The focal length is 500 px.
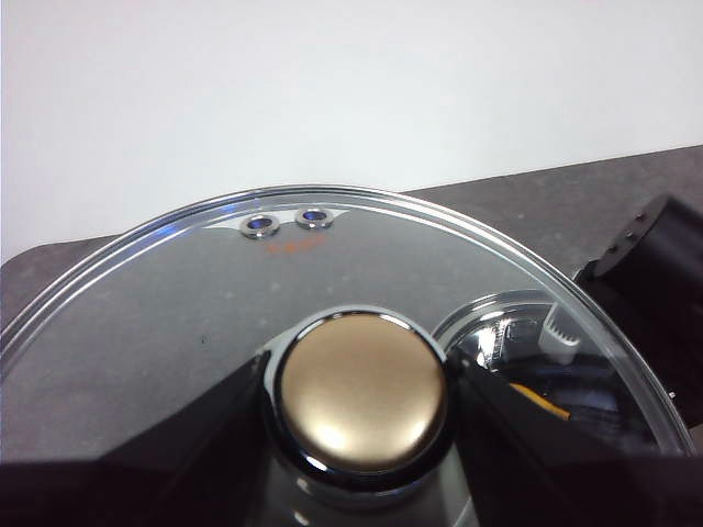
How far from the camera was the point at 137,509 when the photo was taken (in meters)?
0.063

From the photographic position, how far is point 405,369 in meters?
0.109

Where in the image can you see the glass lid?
(198, 296)

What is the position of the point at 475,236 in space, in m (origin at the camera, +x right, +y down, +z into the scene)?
(0.048, -0.011, 0.207)

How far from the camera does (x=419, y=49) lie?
2.454 ft

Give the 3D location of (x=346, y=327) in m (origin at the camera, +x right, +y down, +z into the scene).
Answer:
(-0.003, 0.015, 0.115)

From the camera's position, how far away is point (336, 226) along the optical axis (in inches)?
8.18

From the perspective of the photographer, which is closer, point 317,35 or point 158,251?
point 158,251

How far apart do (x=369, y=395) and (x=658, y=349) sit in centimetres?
23.9

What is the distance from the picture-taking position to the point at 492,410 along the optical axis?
0.311 feet

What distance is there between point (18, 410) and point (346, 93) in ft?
2.278

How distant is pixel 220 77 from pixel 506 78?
44.4 centimetres

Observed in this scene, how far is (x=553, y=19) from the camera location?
751 mm

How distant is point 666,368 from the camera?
0.279m

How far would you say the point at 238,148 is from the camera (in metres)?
0.793

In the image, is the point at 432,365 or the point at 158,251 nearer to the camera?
the point at 432,365

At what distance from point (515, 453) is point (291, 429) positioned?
4.2cm

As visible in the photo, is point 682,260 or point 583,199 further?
point 583,199
